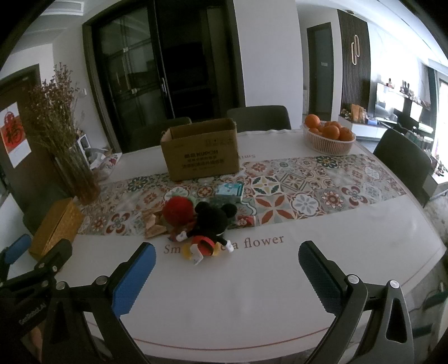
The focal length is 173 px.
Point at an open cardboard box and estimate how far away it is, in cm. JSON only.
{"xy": [200, 148], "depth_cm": 50.2}
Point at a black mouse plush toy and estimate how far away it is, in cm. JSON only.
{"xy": [210, 224], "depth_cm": 34.1}
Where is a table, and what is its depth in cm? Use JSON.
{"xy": [266, 294], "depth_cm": 27.6}
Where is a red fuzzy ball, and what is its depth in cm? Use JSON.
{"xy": [178, 210], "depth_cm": 38.6}
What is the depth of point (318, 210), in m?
0.410
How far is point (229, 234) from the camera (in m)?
0.393
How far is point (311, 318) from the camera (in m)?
0.221
